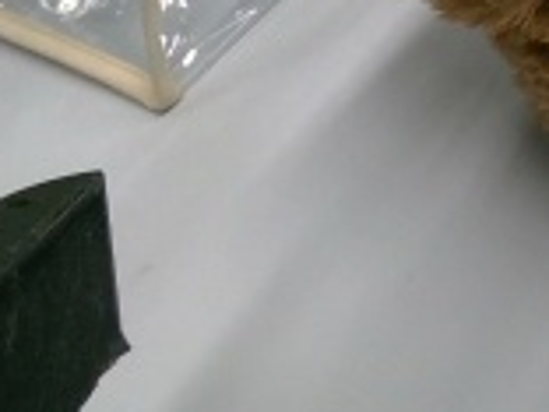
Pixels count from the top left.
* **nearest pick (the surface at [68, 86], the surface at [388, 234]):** the surface at [388, 234]
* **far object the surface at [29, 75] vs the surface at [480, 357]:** the surface at [29, 75]
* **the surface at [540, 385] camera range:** 0.198 m
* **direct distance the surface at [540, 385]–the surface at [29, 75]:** 0.221 m
